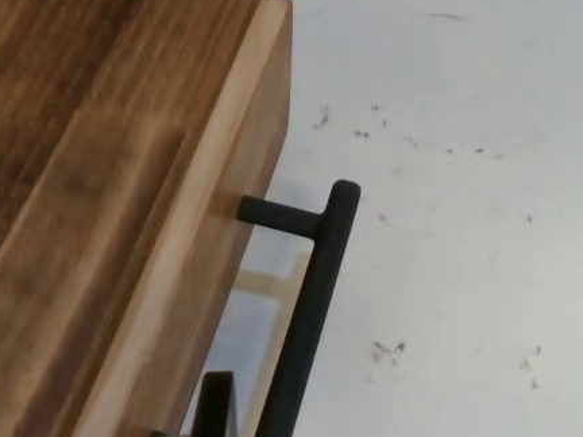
### The surface at (396, 150) further away than the surface at (147, 50)? Return a boolean.
true

### what's the real distance the surface at (174, 387) to the surface at (505, 103)
(in cm)
29.5

### Which object lies further away from the lens, the surface at (400, 262) or the surface at (157, 185)?
surface at (400, 262)

